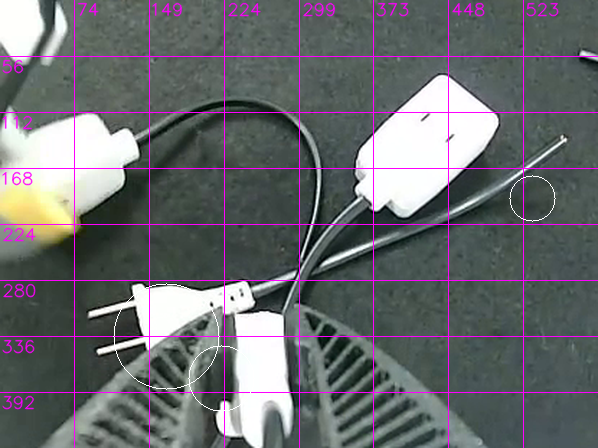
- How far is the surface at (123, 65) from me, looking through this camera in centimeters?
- approximately 26.0 centimeters
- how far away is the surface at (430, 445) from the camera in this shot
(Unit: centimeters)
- approximately 9.4 centimeters
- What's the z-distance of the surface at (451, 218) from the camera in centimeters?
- approximately 24.2 centimeters
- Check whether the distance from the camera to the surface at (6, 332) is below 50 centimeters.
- yes
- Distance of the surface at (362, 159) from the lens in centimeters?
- approximately 23.8 centimeters
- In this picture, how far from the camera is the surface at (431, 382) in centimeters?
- approximately 21.7 centimeters
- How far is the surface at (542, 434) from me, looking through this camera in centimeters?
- approximately 21.3 centimeters
